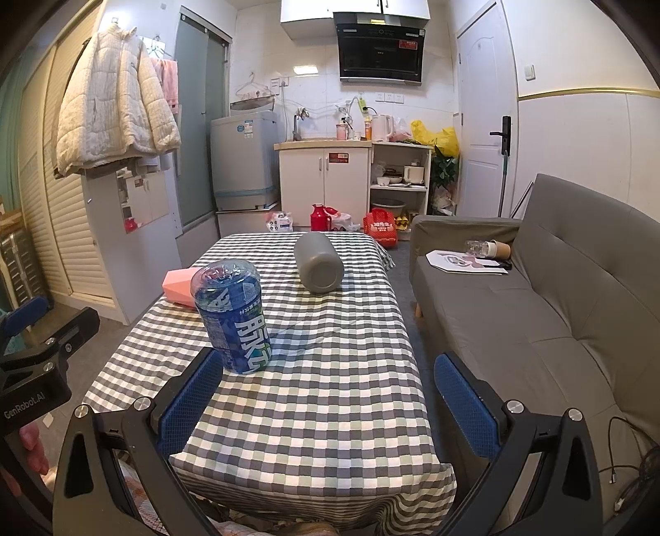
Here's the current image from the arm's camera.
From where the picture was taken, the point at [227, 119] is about 63.5 in away.
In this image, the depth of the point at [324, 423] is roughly 8.1 in.
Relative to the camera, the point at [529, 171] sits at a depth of 37.1 in.
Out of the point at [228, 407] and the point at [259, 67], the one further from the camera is the point at [259, 67].
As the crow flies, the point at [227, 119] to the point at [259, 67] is 32.7 in.
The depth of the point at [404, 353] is 11.1 in.
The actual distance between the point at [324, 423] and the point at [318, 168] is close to 76.2 in.
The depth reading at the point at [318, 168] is 73.6 in.
